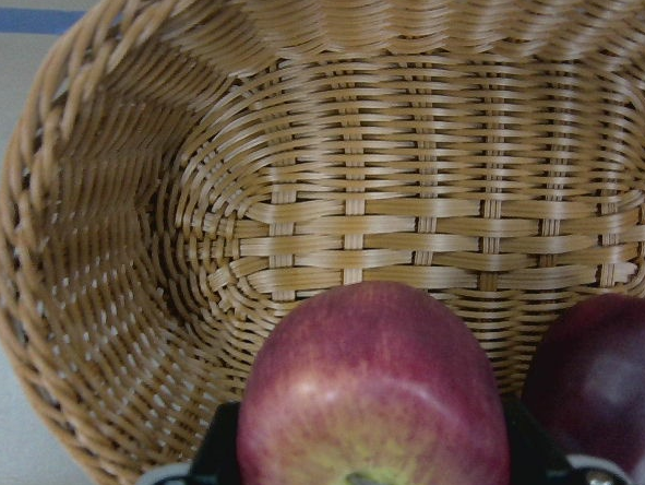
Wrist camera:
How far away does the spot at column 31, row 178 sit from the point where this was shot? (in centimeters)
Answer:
Roughly 16.1cm.
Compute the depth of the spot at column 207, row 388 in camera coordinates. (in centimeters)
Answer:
Estimated at 23.8cm.
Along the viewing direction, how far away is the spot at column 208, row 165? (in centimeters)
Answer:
It's about 22.4cm away.
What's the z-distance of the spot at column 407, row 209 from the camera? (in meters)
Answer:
0.236m or so.
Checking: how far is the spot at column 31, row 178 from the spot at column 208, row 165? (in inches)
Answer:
Straight line: 3.0in.
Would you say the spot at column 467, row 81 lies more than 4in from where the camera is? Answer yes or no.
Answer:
yes
